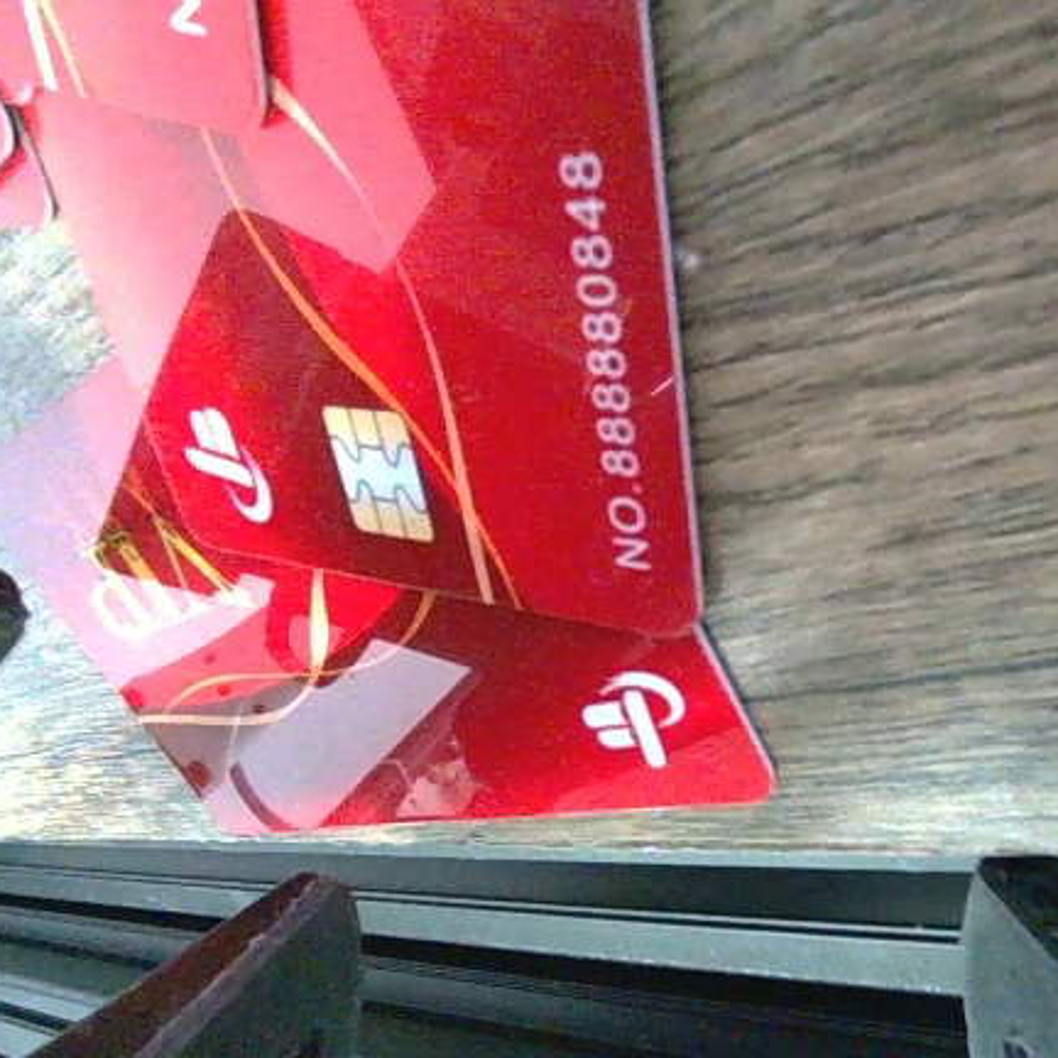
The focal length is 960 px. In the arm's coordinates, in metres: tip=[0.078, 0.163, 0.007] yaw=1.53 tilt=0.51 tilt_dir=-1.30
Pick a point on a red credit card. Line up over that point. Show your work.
Red credit card: pixel (317, 699)
Spot straight below the gripper: (721, 838)
Offset right in the picture: about -0.040 m
Offset up in the picture: about 0.017 m
Picture right, in the arm's axes = (cos(yaw), sin(yaw)) = (cos(1.53), sin(1.53)) = (0.041, 0.999)
Picture up, in the arm's axes = (-sin(yaw), cos(yaw)) = (-0.999, 0.041)
Move = offset right * picture right + offset up * picture up = -0.040 * (0.041, 0.999) + 0.017 * (-0.999, 0.041) = (-0.019, -0.039) m
Goal = tip + move = (0.078, 0.163) + (-0.019, -0.039) = (0.059, 0.124) m
Distance to move = sqrt((-0.019)^2 + (-0.039)^2) = 0.043 m
Lined up to begin with (within 0.02 m)? 0.043 >= 0.02, so no
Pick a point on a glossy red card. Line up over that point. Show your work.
Glossy red card: pixel (451, 402)
Spot straight below the gripper: (721, 838)
Offset right in the picture: about -0.015 m
Offset up in the picture: about 0.054 m
Picture right, in the arm's axes = (cos(yaw), sin(yaw)) = (cos(1.53), sin(1.53)) = (0.041, 0.999)
Picture up, in the arm's axes = (-sin(yaw), cos(yaw)) = (-0.999, 0.041)
Move = offset right * picture right + offset up * picture up = -0.015 * (0.041, 0.999) + 0.054 * (-0.999, 0.041) = (-0.055, -0.013) m
Goal = tip + move = (0.078, 0.163) + (-0.055, -0.013) = (0.023, 0.150) m
Distance to move = sqrt((-0.055)^2 + (-0.013)^2) = 0.057 m
Lined up to begin with (within 0.02 m)? 0.057 >= 0.02, so no
